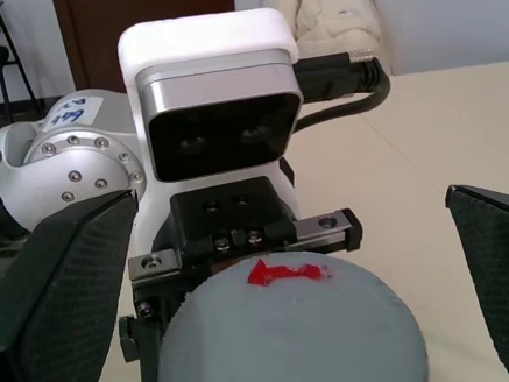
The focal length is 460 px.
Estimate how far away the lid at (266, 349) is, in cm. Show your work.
Actual span: about 4.7 cm
Opposite edges: (160, 349), (425, 349)
Span in the image = 425 - 160 = 265 px
Distance from the camera = focal length * actual span / span in the image = 460 * 4.7 / 265 = 8.2 cm
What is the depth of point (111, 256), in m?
0.085
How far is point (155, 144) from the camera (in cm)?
12.5
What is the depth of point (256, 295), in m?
0.086
